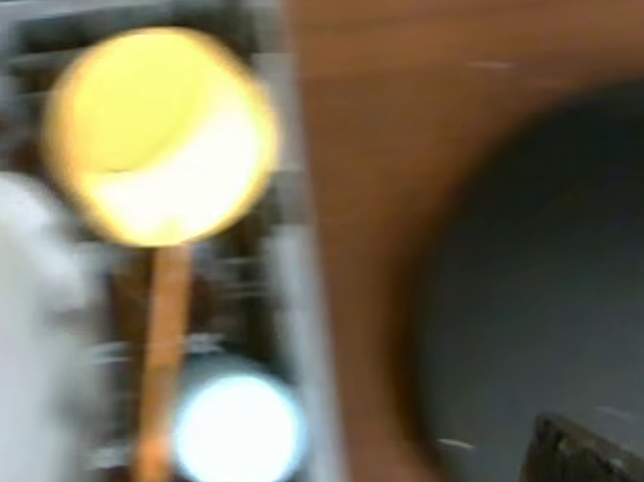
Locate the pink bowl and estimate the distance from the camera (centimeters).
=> no pink bowl in this image
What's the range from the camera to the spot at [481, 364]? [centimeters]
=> 44.2
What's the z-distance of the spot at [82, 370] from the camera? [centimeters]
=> 38.7
